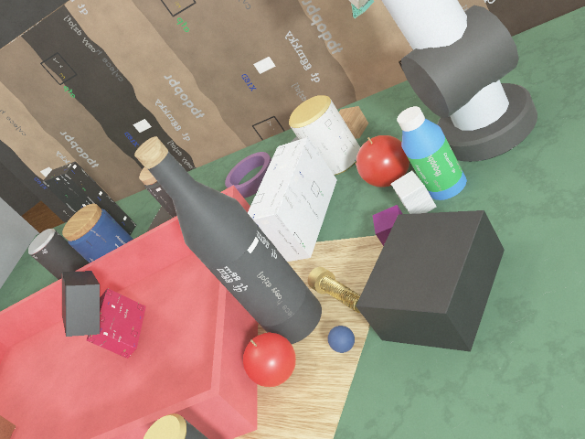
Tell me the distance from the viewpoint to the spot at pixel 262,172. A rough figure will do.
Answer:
Approximately 104 centimetres
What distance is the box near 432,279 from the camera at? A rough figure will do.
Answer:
Approximately 60 centimetres
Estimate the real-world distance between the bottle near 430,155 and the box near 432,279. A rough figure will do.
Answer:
Approximately 19 centimetres
